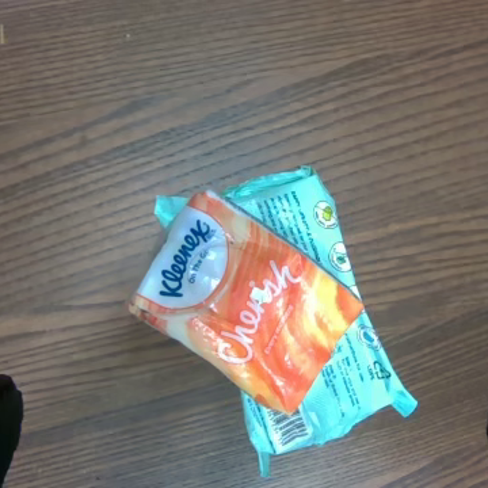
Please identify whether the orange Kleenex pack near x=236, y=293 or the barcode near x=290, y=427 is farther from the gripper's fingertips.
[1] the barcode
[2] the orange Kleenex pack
[1] the barcode

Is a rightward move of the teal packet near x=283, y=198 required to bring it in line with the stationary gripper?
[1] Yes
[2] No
[2] No

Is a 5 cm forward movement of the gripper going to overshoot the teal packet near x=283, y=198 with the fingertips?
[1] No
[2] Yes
[1] No

